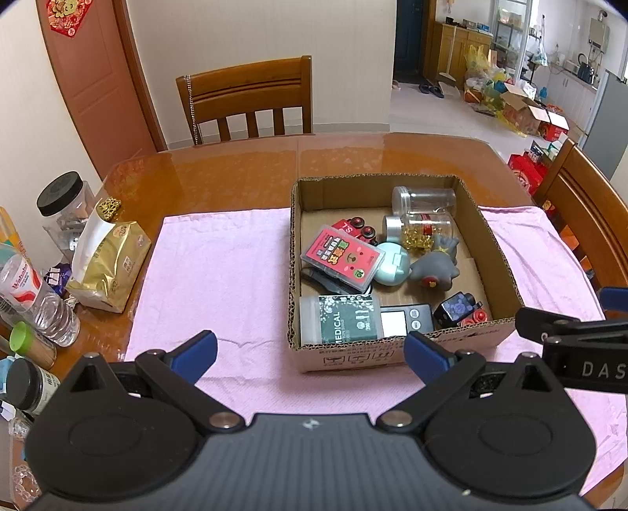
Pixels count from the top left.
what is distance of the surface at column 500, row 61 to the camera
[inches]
100.6 in
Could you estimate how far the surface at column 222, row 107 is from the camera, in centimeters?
73.1 cm
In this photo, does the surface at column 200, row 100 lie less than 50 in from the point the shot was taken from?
yes
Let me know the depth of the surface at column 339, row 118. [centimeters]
202.2 cm
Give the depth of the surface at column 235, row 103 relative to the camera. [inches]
28.7 in
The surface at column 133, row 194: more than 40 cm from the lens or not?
yes
